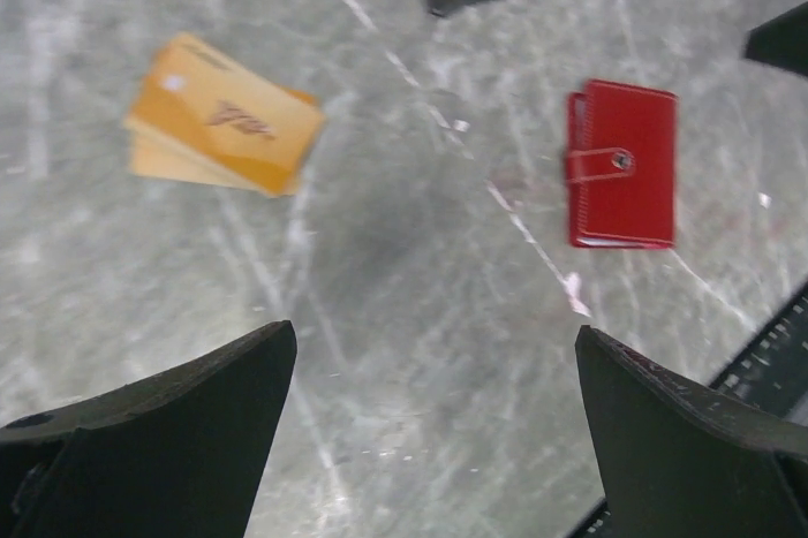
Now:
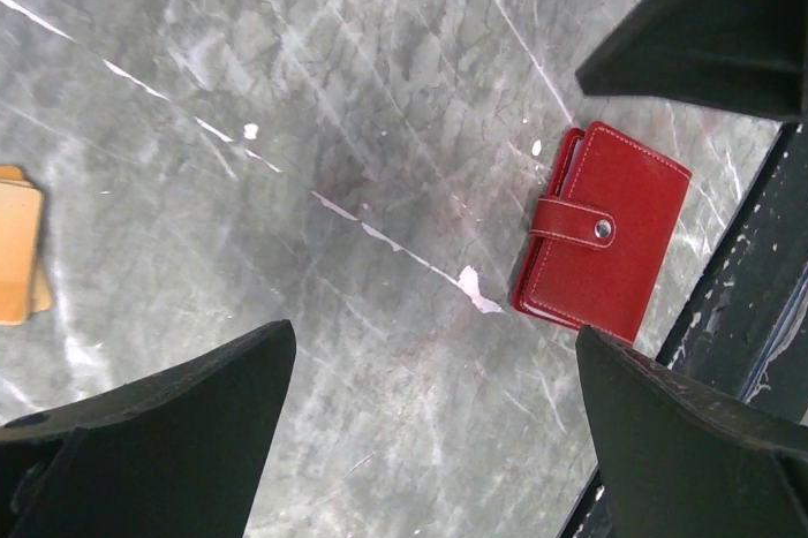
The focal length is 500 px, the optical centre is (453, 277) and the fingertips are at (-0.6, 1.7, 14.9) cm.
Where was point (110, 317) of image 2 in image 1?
[326, 216]
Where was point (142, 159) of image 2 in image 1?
[387, 119]
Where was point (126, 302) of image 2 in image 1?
[340, 209]
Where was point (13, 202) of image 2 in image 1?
[303, 115]
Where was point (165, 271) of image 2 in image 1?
[372, 198]
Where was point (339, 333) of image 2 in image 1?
[471, 287]
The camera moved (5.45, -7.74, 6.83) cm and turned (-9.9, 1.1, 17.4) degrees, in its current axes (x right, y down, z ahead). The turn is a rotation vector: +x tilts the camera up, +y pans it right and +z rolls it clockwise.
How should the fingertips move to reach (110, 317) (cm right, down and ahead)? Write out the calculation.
Match in image 1: (326, 216)
Lens distortion: small
Corrected for the turn = (326, 216) rotated by (9.9, -1.1, -17.4) degrees = (286, 171)
Disparity in x = 286 - 110 = 176 px
Pixels from centre = 286 - 453 = -167 px
Depth = (focal length · move right - pixels from centre · move ahead) / disparity = (500 · 5.45 - (-167) · 6.83) / 176 = (2725 - (-1140.61)) / 176 = 3865.61 / 176 = 22.0 cm
Right of the camera ≈ -15.4 cm
Down from the camera ≈ 1.8 cm
Offset = (right, down, depth) - fingertips = (-15.4, 1.8, 22.0) - (-0.6, 1.7, 14.9) = (-14.8, 0.1, 7.1) cm
Would closing now pinch that exact spot? no
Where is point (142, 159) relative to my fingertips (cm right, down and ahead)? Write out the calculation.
Match in image 1: (387, 119)
Lens distortion: small
Corrected for the turn = (387, 119) rotated by (9.9, -1.1, -17.4) degrees = (311, 50)
Disparity in x = 311 - 142 = 169 px
Pixels from centre = 311 - 453 = -142 px
Depth = (focal length · move right - pixels from centre · move ahead) / disparity = (500 · 5.45 - (-142) · 6.83) / 169 = (2725 - (-969.86)) / 169 = 3694.86 / 169 = 21.9 cm
Right of the camera ≈ -13.9 cm
Down from the camera ≈ -5.2 cm
Offset = (right, down, depth) - fingertips = (-13.9, -5.2, 21.9) - (-0.6, 1.7, 14.9) = (-13.3, -6.9, 7.0) cm
Would closing now pinch that exact spot? no
